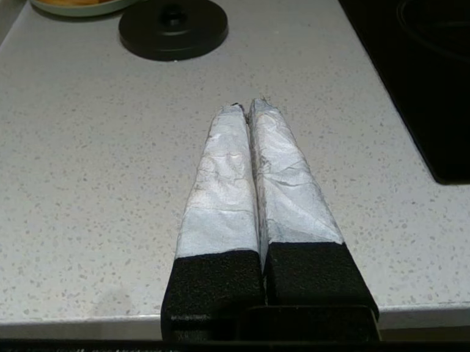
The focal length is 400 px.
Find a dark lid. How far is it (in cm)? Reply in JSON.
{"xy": [173, 24], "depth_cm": 49.3}
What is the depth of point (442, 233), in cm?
30.7
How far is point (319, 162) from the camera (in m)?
0.355
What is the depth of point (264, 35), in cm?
50.1
